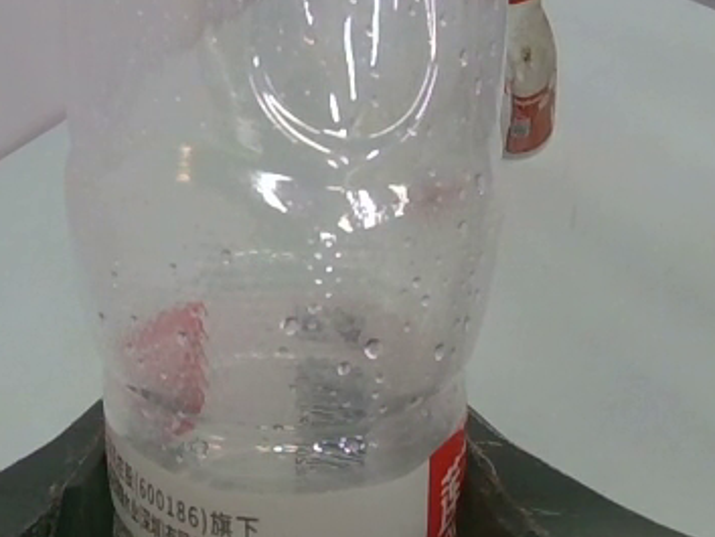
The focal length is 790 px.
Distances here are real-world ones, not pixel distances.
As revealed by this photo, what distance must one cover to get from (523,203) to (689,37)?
22.4 centimetres

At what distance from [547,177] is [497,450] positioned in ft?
1.67

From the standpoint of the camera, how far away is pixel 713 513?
16.91 inches

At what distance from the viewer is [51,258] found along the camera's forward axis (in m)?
0.60

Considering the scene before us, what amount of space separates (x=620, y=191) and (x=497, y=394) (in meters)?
0.19

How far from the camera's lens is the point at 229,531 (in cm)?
8.6

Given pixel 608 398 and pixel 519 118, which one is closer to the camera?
pixel 608 398

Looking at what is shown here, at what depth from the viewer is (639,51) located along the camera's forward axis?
2.181 feet

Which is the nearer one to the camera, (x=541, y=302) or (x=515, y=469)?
(x=515, y=469)

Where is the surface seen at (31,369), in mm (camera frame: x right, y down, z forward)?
(-231, 72, 541)

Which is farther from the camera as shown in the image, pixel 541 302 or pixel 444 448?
pixel 541 302

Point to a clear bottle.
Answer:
(290, 215)

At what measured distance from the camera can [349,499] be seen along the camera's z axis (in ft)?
0.28

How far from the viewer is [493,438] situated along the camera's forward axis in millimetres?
112

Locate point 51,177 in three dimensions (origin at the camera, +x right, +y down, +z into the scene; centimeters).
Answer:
(-26.1, -7.8, 66.0)

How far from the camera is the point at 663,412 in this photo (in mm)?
468

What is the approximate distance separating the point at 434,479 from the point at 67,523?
0.04m

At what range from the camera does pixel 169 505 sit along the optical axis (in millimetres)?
89
